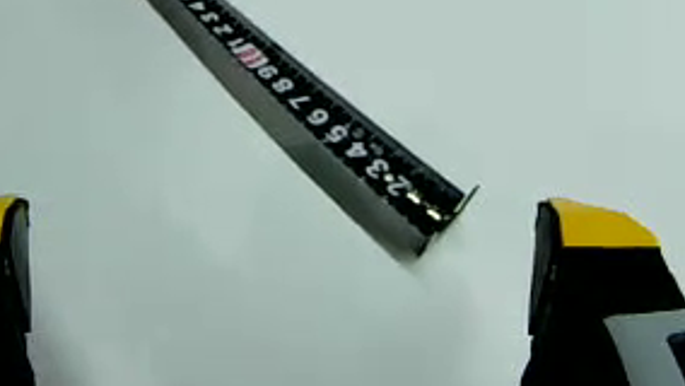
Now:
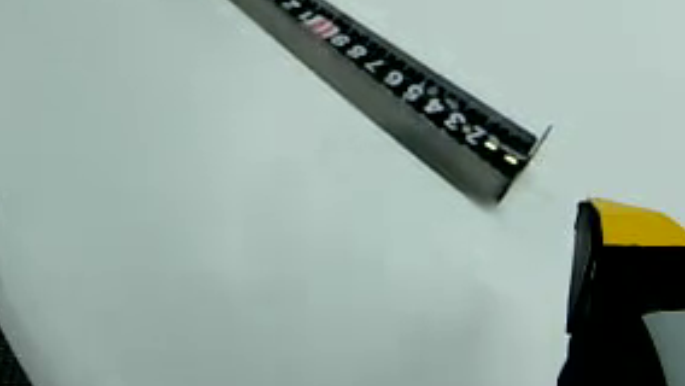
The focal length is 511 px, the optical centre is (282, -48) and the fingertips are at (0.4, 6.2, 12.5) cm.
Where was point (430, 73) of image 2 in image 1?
[357, 114]
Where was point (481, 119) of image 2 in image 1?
[406, 168]
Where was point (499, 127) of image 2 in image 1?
[425, 179]
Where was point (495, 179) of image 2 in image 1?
[413, 235]
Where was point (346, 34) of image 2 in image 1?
[274, 66]
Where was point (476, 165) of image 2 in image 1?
[394, 218]
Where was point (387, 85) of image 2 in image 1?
[308, 125]
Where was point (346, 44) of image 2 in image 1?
[272, 77]
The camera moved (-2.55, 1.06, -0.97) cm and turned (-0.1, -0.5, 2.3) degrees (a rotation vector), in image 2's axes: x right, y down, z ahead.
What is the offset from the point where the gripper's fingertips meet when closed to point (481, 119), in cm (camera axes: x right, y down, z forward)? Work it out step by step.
Match in image 1: (406, 168)
Lens distortion: too large to triangulate
Depth by eye ~ 16.7 cm
Right of the camera ~ 7.1 cm
Down from the camera ~ 6.0 cm
From the fingertips = (right, down, depth) - fingertips = (7.1, 6.0, 16.7) - (0.4, 6.2, 12.5) = (6.7, -0.2, 4.2) cm
Between the fingers? no
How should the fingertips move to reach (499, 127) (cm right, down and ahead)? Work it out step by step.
Match in image 1: (425, 179)
Lens distortion: too large to triangulate
Depth by eye ~ 16.3 cm
Right of the camera ~ 7.7 cm
Down from the camera ~ 6.2 cm
From the fingertips = (right, down, depth) - fingertips = (7.7, 6.2, 16.3) - (0.4, 6.2, 12.5) = (7.3, 0.0, 3.8) cm
Between the fingers? no
